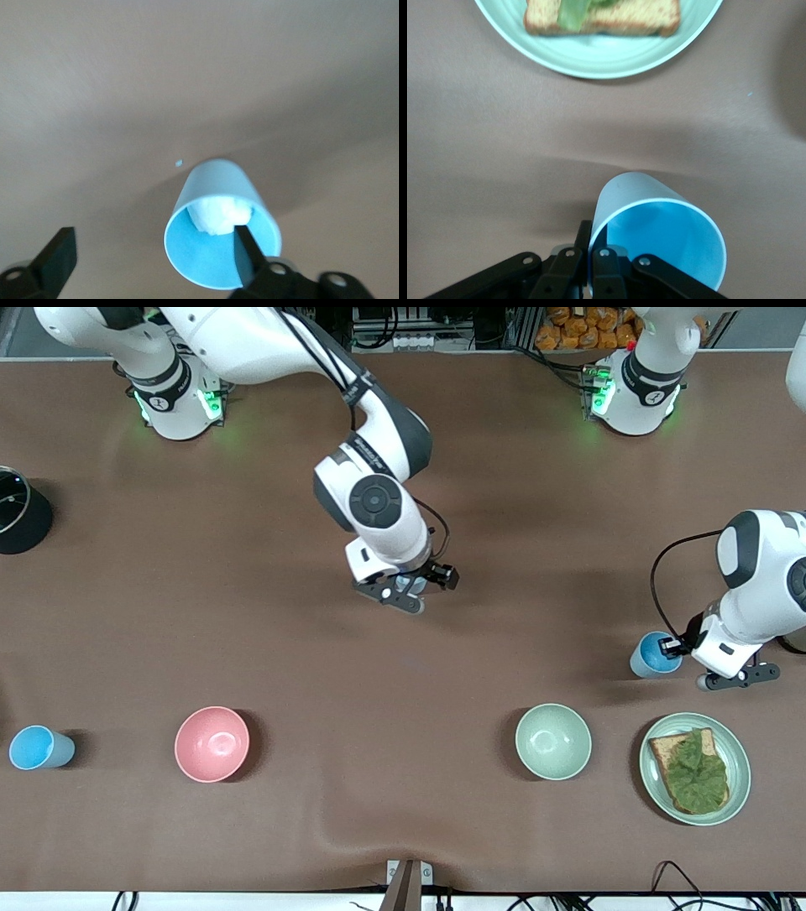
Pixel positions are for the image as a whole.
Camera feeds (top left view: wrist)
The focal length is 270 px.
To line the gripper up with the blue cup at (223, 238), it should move 2.0 inches right and 1.4 inches down.
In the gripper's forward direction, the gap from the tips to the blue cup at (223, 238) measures 2.2 inches.
